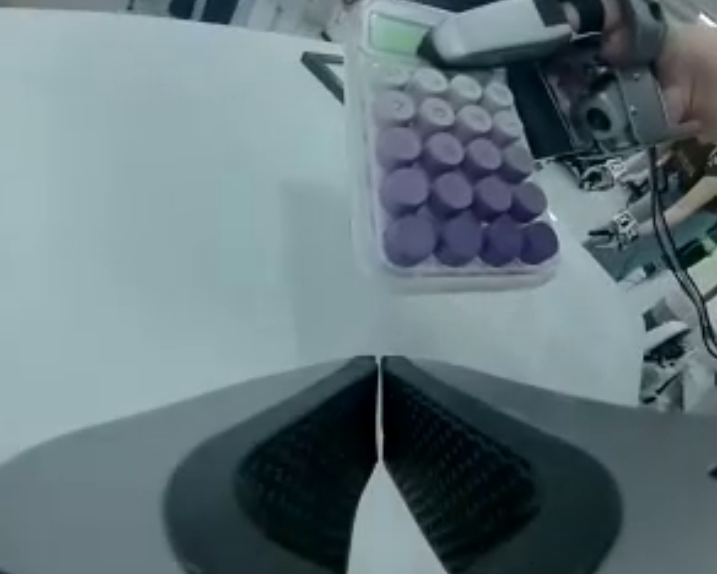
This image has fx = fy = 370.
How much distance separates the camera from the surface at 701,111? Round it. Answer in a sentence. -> The surface at 701,111 is at a depth of 18 centimetres.
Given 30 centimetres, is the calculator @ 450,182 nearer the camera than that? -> yes
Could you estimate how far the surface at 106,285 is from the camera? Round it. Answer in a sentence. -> In this image, the depth of the surface at 106,285 is roughly 17 centimetres.
